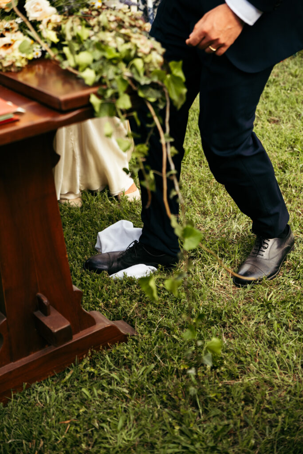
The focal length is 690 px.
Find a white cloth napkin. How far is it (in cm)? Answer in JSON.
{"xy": [121, 243], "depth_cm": 221.6}
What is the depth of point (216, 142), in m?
1.872
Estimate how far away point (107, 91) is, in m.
1.466
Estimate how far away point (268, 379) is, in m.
1.762
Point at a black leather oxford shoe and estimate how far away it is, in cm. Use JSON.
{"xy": [129, 259], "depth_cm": 213.3}
